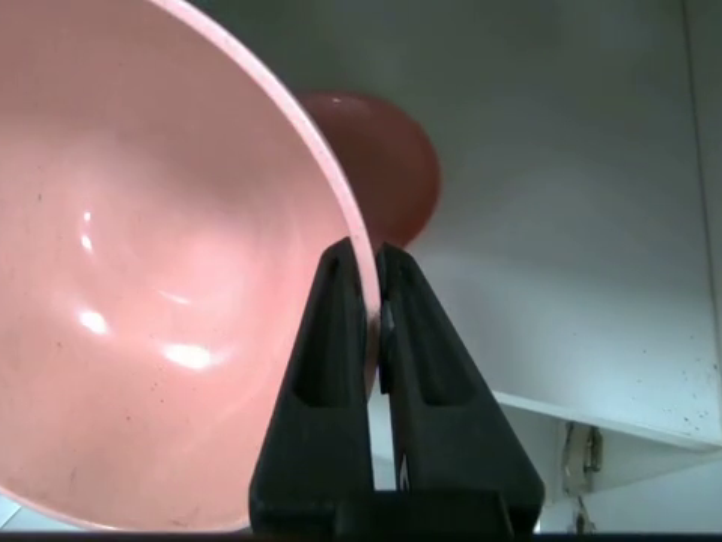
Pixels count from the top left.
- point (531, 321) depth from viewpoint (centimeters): 26.5
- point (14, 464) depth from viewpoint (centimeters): 15.1
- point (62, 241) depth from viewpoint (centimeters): 16.5
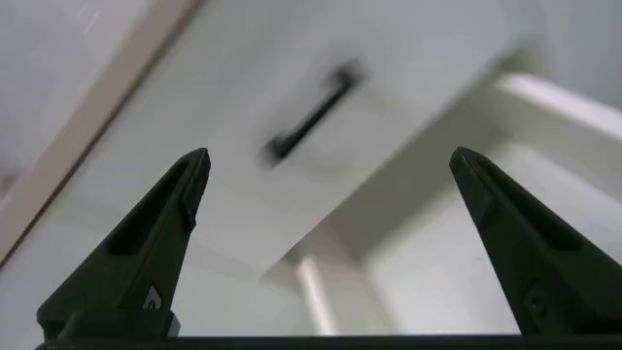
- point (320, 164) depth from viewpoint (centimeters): 26.9
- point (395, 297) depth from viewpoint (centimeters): 43.4
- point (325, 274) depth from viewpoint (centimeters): 37.2
